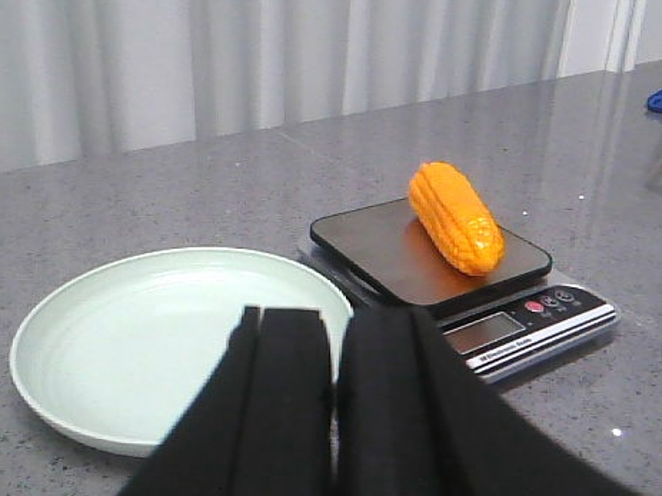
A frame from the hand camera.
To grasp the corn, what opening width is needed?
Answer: I'd say 0.043 m.
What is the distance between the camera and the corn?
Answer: About 0.461 m.
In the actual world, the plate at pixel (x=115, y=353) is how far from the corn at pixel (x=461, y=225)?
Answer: I'd say 0.233 m.
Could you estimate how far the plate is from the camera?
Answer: Estimated at 0.433 m.
